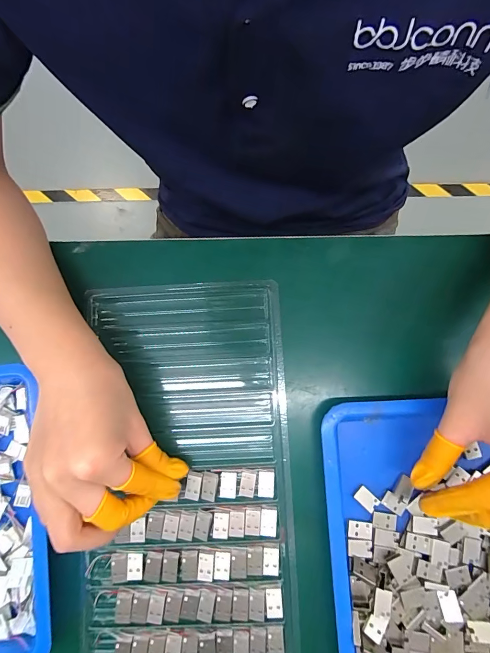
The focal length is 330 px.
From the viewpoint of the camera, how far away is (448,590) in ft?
0.783

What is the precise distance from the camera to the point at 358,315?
0.958 feet

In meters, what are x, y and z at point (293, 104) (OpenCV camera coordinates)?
(0.034, -0.152, 0.229)

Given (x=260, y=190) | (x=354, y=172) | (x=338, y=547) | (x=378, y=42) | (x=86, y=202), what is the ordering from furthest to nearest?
(x=86, y=202)
(x=260, y=190)
(x=354, y=172)
(x=338, y=547)
(x=378, y=42)

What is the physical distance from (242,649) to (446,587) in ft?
0.507

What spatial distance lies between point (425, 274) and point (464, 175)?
1004 millimetres

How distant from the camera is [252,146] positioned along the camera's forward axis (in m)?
0.275

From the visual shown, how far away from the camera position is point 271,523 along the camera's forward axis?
0.839 feet

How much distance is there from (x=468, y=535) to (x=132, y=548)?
253mm

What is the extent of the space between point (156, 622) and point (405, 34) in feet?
1.371

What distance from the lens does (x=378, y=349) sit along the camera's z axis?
288mm

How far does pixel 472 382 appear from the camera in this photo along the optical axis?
0.659 feet

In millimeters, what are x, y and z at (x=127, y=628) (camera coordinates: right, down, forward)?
(-87, 226, 250)

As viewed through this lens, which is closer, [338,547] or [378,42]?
[378,42]

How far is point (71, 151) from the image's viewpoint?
1.069 metres

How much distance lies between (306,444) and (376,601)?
11.4 centimetres

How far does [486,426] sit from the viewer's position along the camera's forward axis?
191 millimetres

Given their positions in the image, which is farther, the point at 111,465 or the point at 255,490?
the point at 255,490

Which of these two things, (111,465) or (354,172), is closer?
(111,465)

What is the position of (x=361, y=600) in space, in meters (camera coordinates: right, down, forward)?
(0.085, 0.200, 0.244)

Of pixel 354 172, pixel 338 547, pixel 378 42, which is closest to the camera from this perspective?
pixel 378 42

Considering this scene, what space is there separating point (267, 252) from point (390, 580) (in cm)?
26.6

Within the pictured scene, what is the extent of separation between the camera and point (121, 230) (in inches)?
42.57
